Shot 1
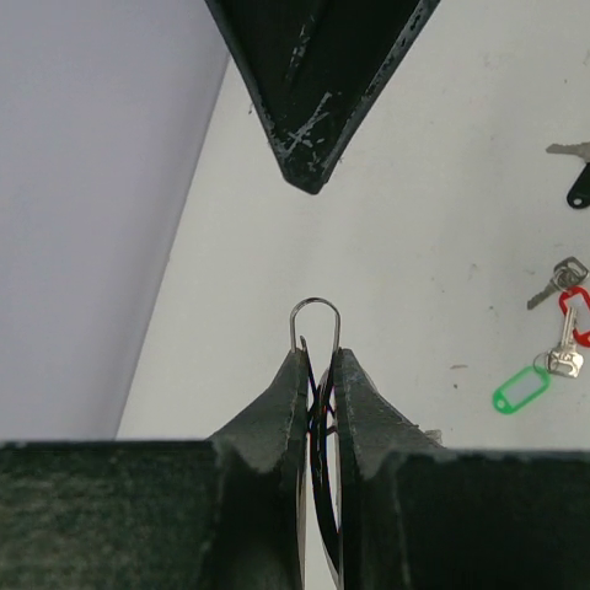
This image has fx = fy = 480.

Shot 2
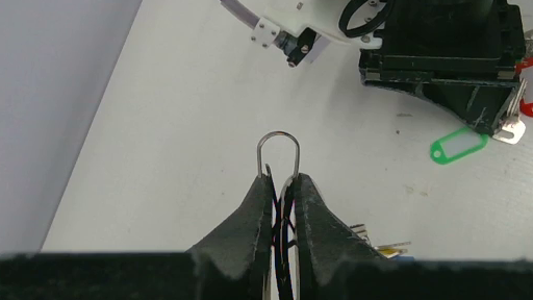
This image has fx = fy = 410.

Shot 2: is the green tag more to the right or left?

right

